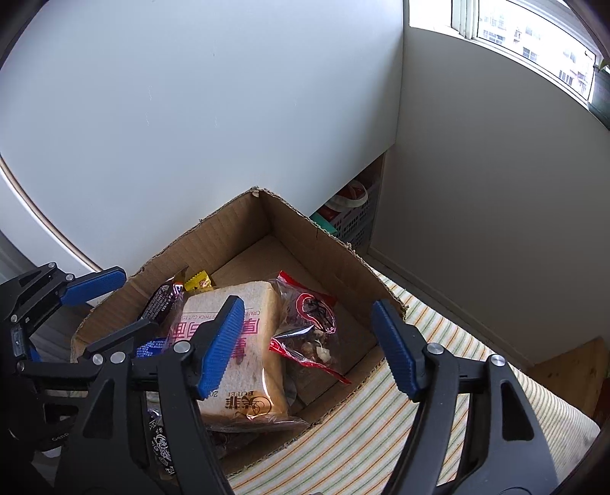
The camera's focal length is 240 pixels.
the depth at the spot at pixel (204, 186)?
0.232 metres
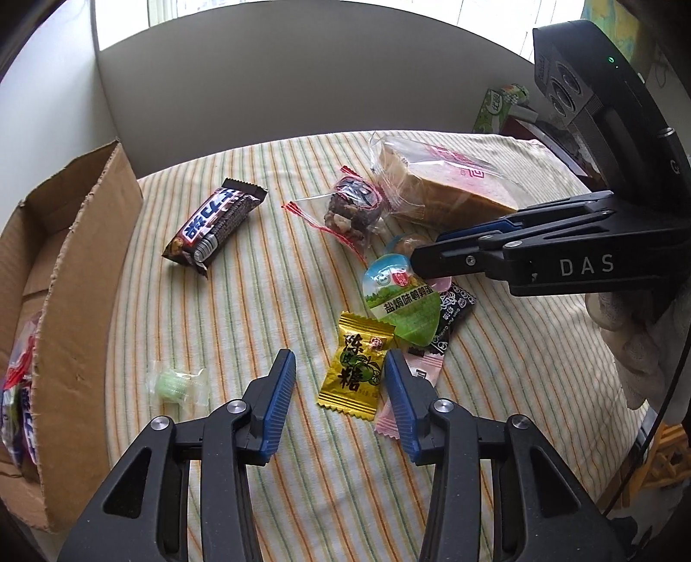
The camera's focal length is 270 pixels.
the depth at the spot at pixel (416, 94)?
0.602 metres
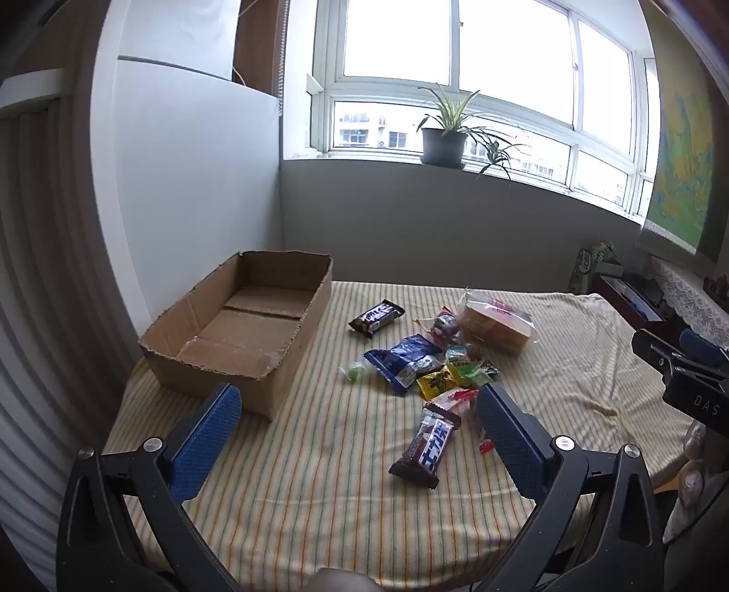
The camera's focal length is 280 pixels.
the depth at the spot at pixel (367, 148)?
1.397 metres
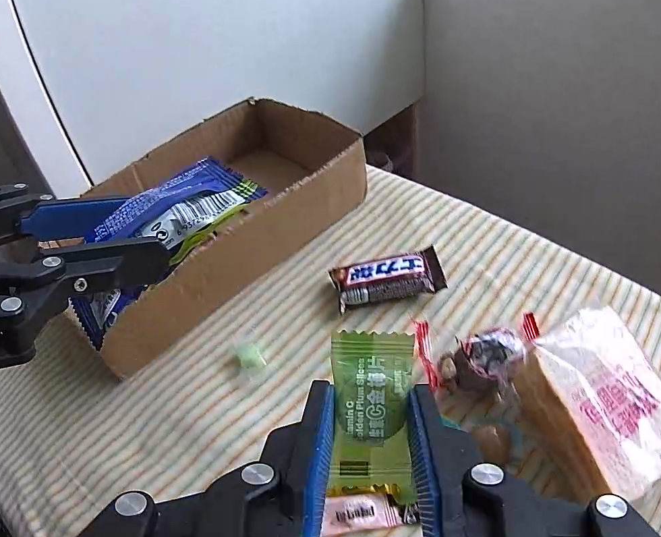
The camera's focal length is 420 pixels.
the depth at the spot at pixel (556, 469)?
0.186 metres
